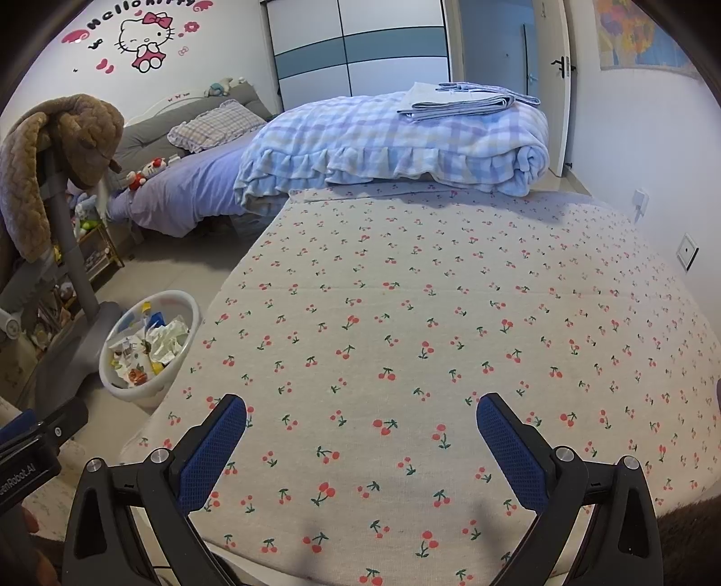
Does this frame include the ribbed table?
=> No
Find a folded blanket. Give the pixel, then the depth in mm. (Use "none" if it's out of view.)
=> x=397, y=140, 417mm
Locate the table and estimate the distance from the camera (mm). (Use "none" if it's out of view.)
=> x=406, y=316, 267mm
Estimate the distance between the camera and the spot at pixel x=388, y=481. Answer in mm. Just the number.
=> 162
